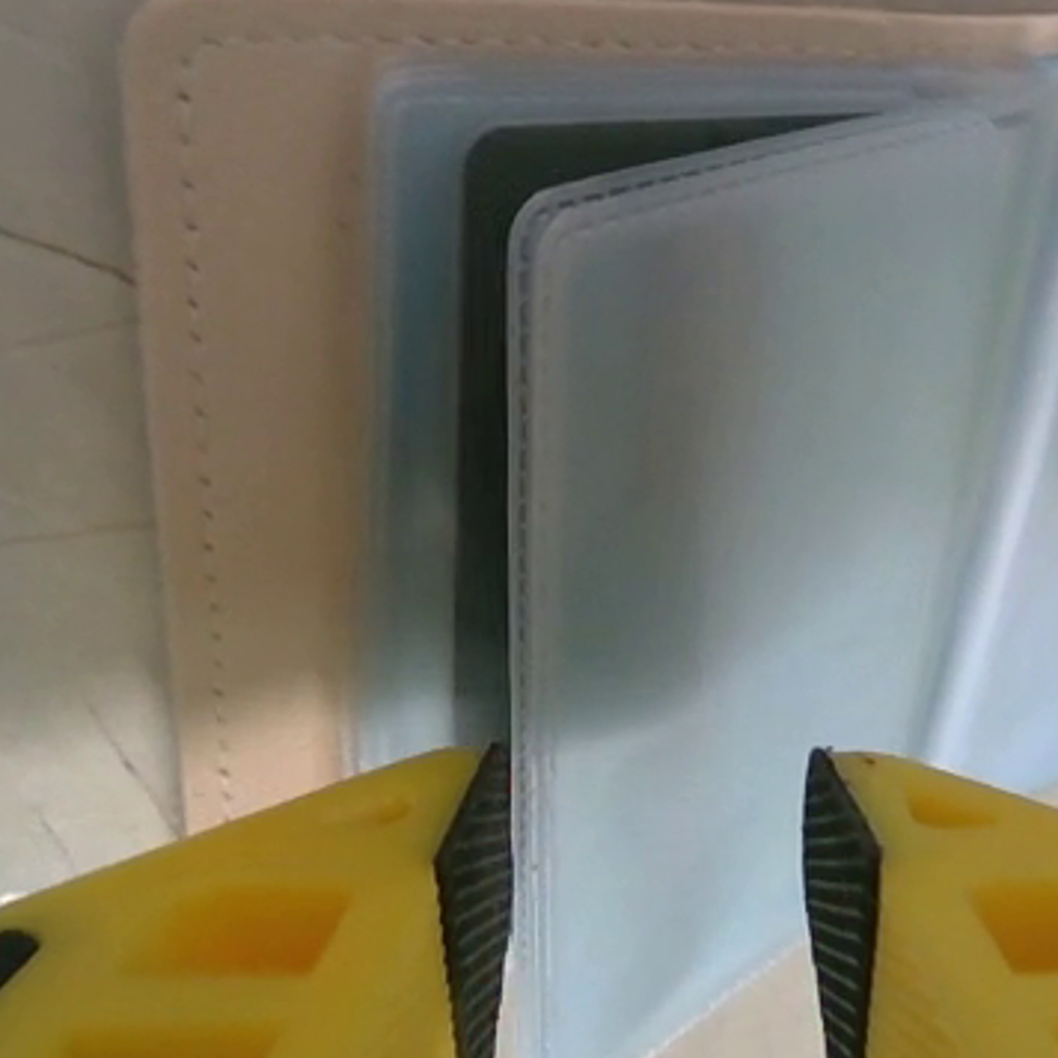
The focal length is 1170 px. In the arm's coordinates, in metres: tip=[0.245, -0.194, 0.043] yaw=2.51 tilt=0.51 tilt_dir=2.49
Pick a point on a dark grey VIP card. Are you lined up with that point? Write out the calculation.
Dark grey VIP card: pixel (512, 164)
Going straight down, the gripper lands at: (552, 663)
Gap right in the picture: about 0.002 m
Gap up in the picture: about 0.046 m
Picture right, in the arm's axes = (cos(yaw), sin(yaw)) = (cos(2.51), sin(2.51)) = (-0.807, 0.590)
Picture up, in the arm's axes = (-sin(yaw), cos(yaw)) = (-0.590, -0.807)
Move = gap right * picture right + gap up * picture up = 0.002 * (-0.807, 0.590) + 0.046 * (-0.590, -0.807) = (-0.029, -0.036) m
Goal = tip + move = (0.245, -0.194) + (-0.029, -0.036) = (0.216, -0.230) m
Length of the move = sqrt((-0.029)^2 + (-0.036)^2) = 0.046 m
Lined up (within 0.02 m)? 0.046 >= 0.02, so no
